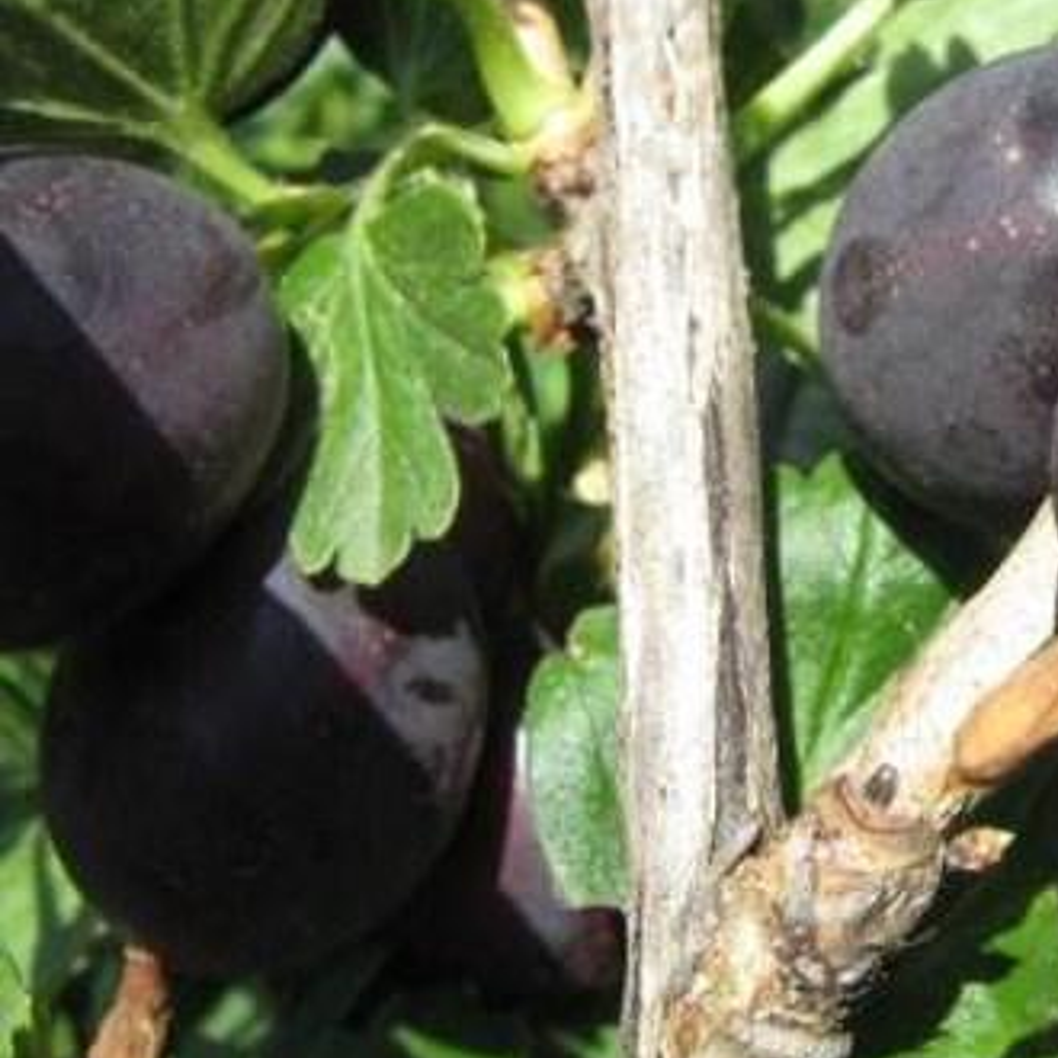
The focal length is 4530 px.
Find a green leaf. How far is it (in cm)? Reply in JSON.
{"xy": [392, 373], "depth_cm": 15.3}
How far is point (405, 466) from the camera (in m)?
0.150
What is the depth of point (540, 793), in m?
0.156
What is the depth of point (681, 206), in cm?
15.3
